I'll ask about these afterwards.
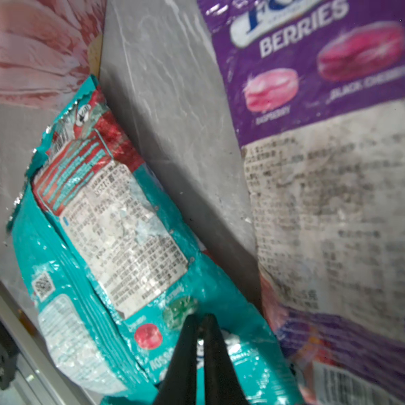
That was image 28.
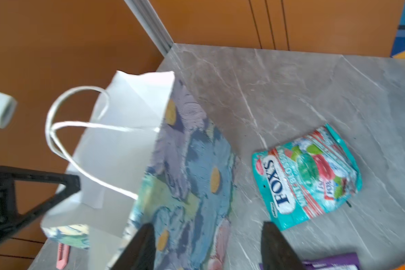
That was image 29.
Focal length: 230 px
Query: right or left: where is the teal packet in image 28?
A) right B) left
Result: B)
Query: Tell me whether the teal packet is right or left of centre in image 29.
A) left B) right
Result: B)
